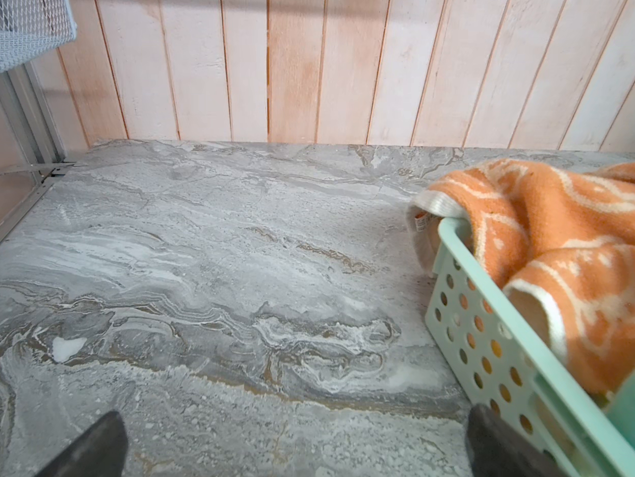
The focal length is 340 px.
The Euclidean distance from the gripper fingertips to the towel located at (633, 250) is 7 inches.
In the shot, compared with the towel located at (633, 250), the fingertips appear lower.
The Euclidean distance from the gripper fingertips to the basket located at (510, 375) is 5 inches.
